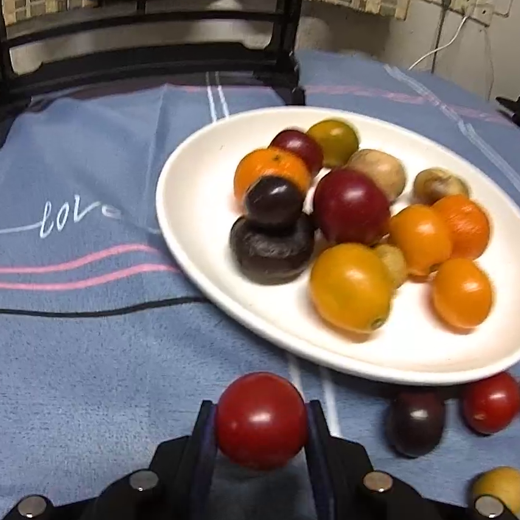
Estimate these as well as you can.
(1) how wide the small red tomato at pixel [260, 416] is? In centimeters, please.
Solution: 2.8 cm
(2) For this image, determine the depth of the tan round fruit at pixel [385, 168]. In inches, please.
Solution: 9.2 in
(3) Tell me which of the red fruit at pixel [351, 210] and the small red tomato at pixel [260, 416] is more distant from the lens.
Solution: the red fruit
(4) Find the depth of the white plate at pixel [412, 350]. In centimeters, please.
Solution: 17.5 cm
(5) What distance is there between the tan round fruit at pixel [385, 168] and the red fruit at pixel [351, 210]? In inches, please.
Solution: 3.8 in
